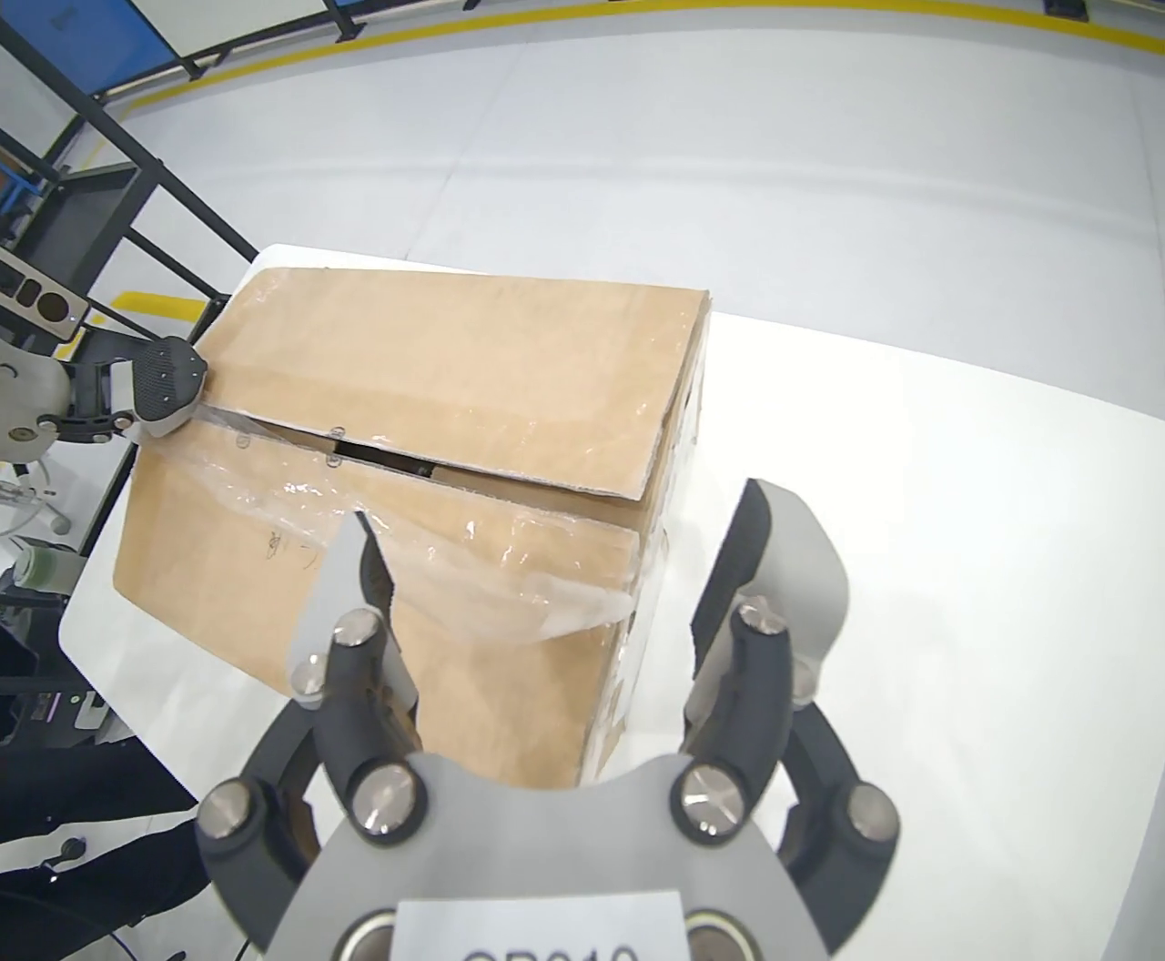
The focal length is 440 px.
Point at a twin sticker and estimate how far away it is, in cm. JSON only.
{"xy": [537, 924], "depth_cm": 4.6}
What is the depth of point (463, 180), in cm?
148.2
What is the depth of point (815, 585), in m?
0.08
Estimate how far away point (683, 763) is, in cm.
6.3
